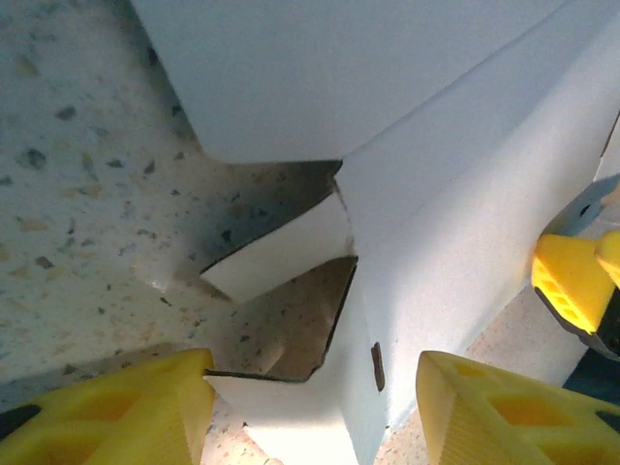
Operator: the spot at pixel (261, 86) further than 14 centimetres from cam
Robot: No.
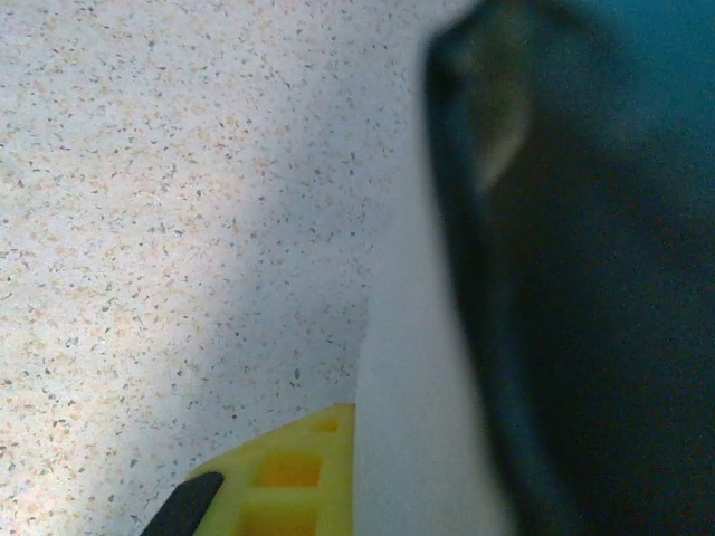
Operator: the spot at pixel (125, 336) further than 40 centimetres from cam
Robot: No.
